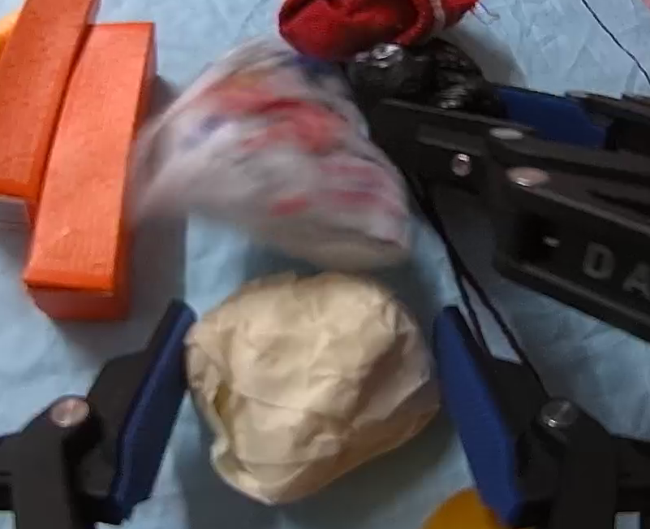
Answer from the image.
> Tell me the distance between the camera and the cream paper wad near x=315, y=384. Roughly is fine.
10 centimetres.
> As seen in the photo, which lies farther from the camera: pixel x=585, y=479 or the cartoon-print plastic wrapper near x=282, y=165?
The cartoon-print plastic wrapper near x=282, y=165.
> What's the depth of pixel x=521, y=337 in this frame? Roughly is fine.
15 centimetres.
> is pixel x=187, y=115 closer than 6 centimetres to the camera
No.
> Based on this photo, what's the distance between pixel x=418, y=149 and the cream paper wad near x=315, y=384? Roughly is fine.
7 centimetres.
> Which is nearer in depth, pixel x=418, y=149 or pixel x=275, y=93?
Pixel x=275, y=93.
